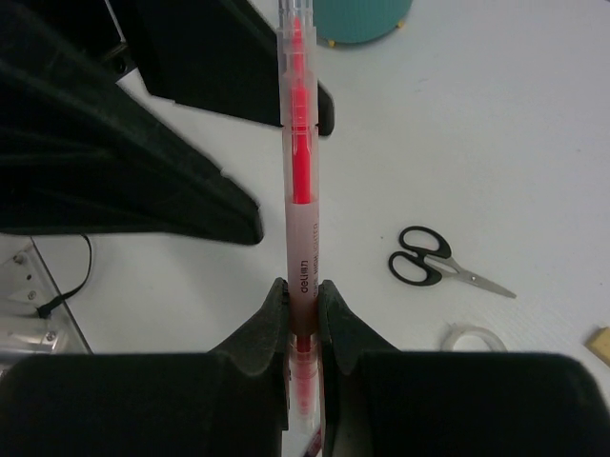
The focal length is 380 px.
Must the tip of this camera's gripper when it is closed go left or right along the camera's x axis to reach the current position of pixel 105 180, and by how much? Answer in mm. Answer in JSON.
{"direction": "left", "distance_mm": 49}

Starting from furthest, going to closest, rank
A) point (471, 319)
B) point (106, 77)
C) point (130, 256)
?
1. point (130, 256)
2. point (471, 319)
3. point (106, 77)

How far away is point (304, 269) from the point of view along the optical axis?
0.113m

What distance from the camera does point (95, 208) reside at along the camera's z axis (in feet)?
0.342

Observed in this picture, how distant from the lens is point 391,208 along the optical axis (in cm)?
38.7

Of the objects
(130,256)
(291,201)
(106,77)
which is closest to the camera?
(106,77)

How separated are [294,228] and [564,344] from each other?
0.318 m

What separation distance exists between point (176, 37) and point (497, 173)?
0.352m

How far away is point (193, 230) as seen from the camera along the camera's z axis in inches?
4.01

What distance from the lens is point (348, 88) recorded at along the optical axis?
0.454 meters

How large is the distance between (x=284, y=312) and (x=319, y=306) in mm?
13

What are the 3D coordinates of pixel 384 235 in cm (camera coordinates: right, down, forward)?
(7.5, 0.5, 37.8)

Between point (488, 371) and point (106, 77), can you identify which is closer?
point (488, 371)

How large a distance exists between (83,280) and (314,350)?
0.402 metres

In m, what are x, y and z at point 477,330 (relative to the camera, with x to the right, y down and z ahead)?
(0.149, 0.088, 0.329)

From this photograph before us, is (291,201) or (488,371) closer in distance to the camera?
(488,371)

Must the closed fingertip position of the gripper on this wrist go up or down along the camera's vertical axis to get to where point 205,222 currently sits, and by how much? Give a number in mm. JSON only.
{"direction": "up", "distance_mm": 26}

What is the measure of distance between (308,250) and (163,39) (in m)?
0.081

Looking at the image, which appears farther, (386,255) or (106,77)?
(386,255)

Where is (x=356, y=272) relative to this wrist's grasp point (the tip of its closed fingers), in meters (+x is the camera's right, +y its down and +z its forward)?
(0.048, 0.018, 0.221)

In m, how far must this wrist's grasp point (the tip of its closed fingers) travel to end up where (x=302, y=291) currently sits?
0.033

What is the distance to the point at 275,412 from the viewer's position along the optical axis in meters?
0.078

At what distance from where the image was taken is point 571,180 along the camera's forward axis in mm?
363

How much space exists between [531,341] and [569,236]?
10.6 centimetres

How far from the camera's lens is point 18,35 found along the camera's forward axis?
69 mm

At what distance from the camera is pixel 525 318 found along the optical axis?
0.327m

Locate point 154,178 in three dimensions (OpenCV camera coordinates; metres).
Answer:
(-0.036, -0.012, 0.087)
